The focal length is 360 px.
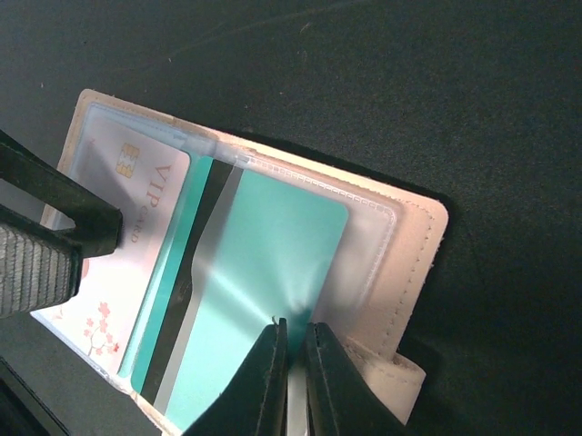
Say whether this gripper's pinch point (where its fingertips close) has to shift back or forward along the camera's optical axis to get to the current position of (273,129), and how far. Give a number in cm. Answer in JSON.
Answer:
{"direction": "forward", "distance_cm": 2.1}

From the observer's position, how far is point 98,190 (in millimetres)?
139

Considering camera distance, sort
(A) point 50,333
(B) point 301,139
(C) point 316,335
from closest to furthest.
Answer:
(C) point 316,335 < (B) point 301,139 < (A) point 50,333

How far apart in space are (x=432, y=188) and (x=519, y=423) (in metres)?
0.06

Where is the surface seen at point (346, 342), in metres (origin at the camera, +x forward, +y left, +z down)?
(0.091, -0.015, 0.032)

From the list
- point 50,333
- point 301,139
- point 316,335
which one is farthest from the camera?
point 50,333

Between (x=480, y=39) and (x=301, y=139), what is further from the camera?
(x=301, y=139)

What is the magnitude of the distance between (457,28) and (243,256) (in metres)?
0.09

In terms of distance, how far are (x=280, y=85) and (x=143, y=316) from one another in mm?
92

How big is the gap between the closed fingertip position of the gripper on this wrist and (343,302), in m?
0.02

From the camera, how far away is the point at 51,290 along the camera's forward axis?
8.6 cm

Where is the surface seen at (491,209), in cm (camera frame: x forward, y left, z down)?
(8.6, -5.0, -0.2)

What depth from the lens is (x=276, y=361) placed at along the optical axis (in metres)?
0.07

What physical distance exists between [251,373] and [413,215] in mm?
53

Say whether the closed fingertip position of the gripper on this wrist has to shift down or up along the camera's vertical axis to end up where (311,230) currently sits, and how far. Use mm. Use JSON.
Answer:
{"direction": "up", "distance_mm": 30}

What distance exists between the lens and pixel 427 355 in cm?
9.1

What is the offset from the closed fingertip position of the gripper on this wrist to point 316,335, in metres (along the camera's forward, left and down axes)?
(-0.010, -0.004, -0.005)

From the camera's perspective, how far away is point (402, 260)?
89 mm

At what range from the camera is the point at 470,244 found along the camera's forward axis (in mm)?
88

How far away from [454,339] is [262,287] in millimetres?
52

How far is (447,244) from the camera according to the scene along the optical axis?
9.0cm

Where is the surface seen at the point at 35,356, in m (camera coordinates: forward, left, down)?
(0.167, 0.119, 0.065)

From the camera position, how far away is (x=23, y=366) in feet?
0.56

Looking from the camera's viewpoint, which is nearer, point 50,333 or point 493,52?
point 493,52

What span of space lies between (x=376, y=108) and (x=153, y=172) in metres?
0.08

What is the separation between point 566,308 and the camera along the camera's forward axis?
0.257 feet

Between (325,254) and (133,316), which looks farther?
(133,316)
